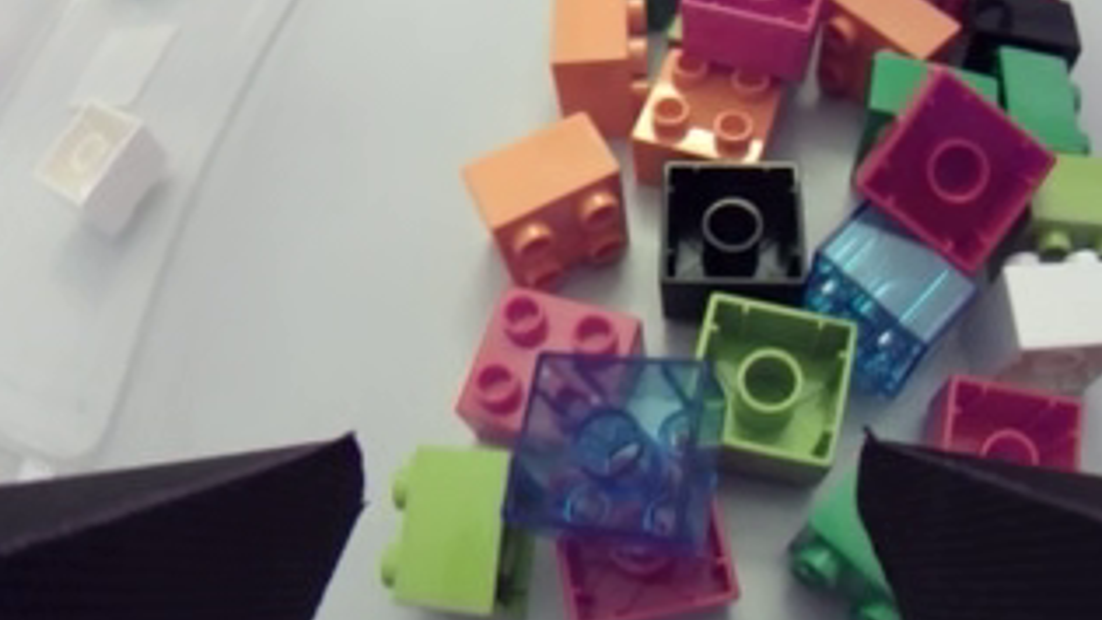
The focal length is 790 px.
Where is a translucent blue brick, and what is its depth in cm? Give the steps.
Pixel: (613, 474)
Edges: (520, 434), (715, 459)
Size in pixels = sqrt((715 - 520)^2 + (459 - 434)^2) = 197 px
Real size ≈ 3.5 cm
Distance = focal length * real size / size in pixels = 790 * 3.5 / 197 = 14.0 cm
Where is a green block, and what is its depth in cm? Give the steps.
Pixel: (774, 348)
Edges: (755, 470), (783, 304)
Size in pixels = sqrt((783 - 755)^2 + (470 - 304)^2) = 168 px
Real size ≈ 3.4 cm
Distance = focal length * real size / size in pixels = 790 * 3.4 / 168 = 16.0 cm
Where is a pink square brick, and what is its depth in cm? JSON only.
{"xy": [956, 169], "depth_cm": 15.4}
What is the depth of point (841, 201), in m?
0.198
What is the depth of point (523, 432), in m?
0.139
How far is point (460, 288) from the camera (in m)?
0.197
